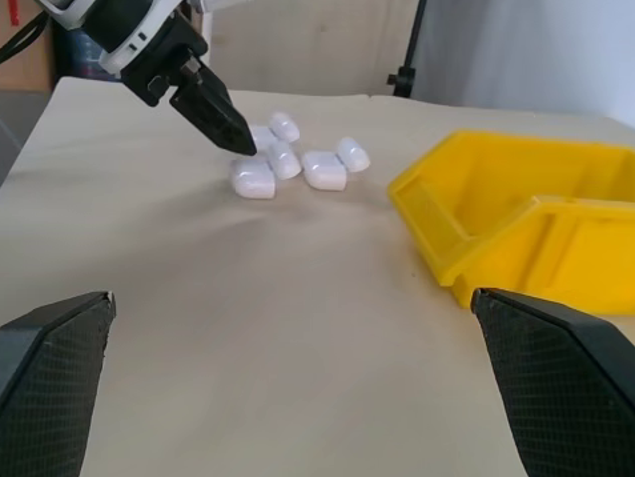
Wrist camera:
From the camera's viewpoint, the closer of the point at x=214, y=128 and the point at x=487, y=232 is the point at x=487, y=232.
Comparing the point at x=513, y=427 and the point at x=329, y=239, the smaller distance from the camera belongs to the point at x=513, y=427.
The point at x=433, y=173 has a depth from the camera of 40.3 cm.
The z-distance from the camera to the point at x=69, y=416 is 7.5 cm.
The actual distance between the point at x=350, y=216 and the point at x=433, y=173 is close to 7.5 cm.
